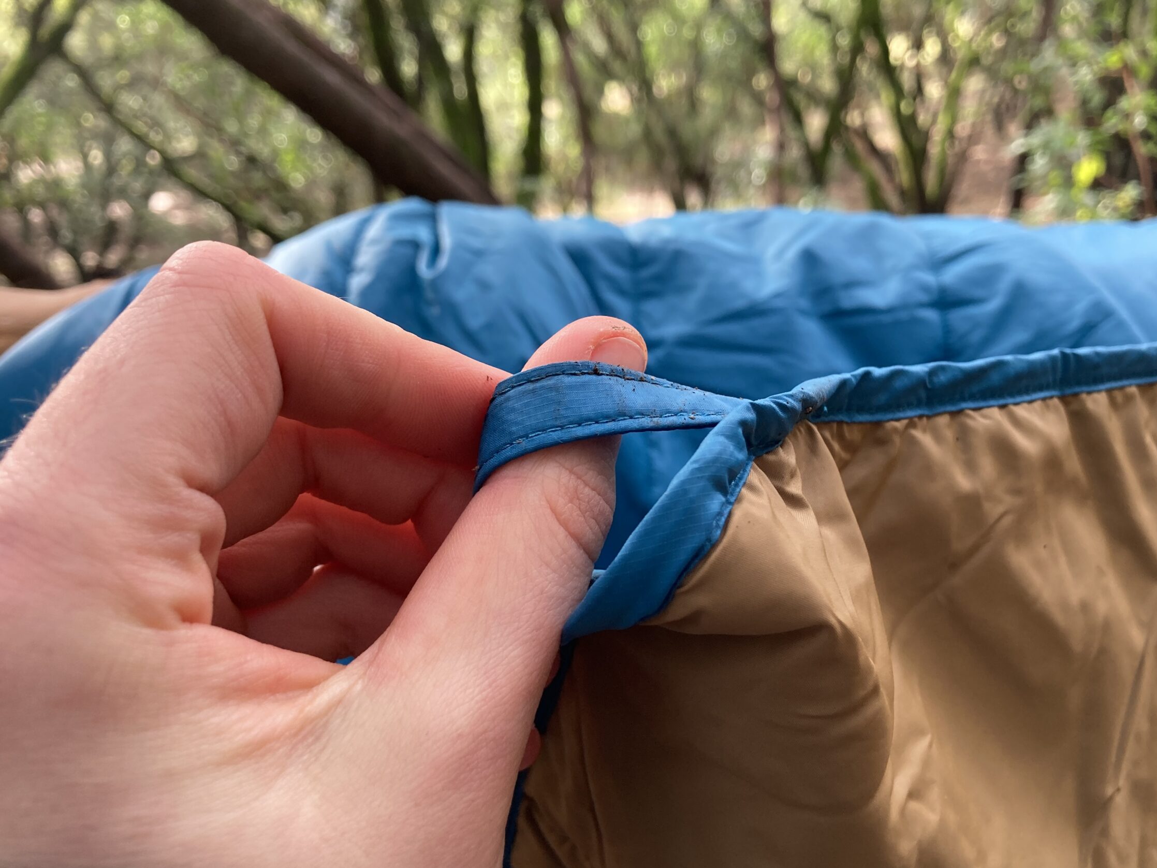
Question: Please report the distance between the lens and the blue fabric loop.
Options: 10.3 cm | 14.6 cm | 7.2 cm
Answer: 14.6 cm

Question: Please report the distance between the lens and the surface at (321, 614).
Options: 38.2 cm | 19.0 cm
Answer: 19.0 cm

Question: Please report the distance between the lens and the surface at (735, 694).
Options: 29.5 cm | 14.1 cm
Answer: 14.1 cm

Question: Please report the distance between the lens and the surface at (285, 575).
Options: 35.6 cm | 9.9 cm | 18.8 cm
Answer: 18.8 cm

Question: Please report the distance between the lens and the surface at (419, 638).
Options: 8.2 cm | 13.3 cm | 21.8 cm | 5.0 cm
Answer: 13.3 cm

